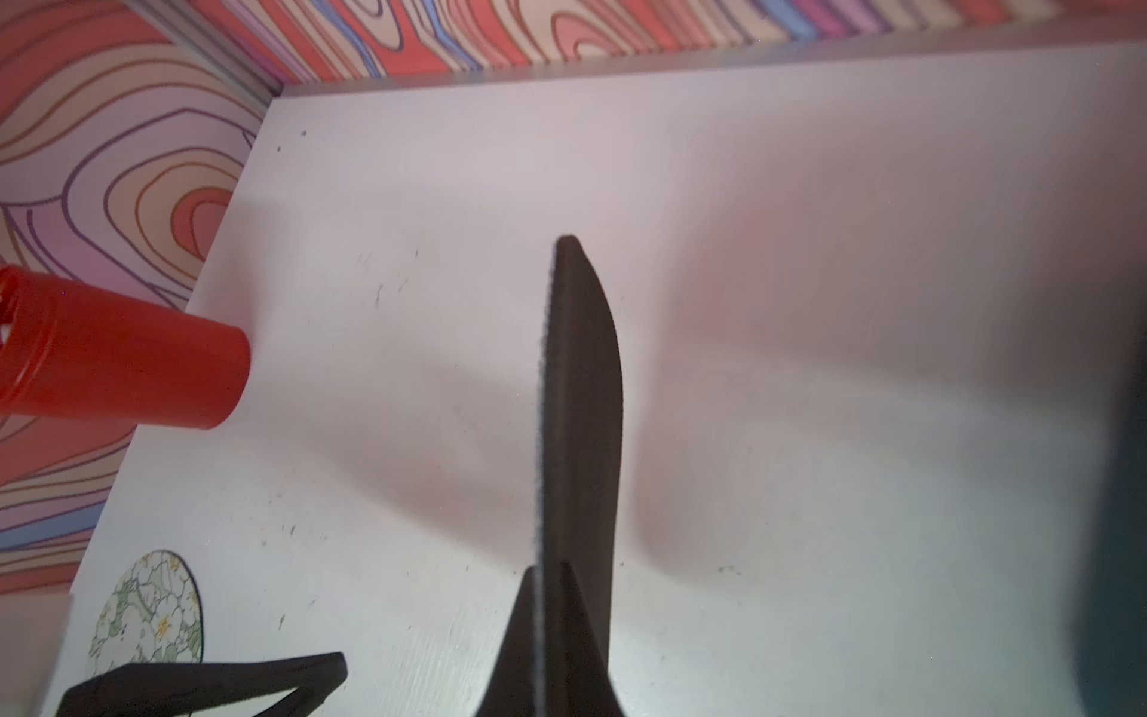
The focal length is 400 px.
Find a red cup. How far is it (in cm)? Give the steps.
Pixel: (101, 354)
Endpoints: (118, 419), (126, 297)
Apparent size = sqrt((126 - 118)^2 + (419 - 297)^2) = 122 px
Physical size: about 10.1 cm
Depth = focal length * physical size / apparent size = 400 * 10.1 / 122 = 33.1 cm
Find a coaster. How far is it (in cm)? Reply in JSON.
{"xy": [149, 625], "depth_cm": 36.6}
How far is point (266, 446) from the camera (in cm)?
36.6
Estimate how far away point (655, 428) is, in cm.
24.5
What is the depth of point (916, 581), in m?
0.185
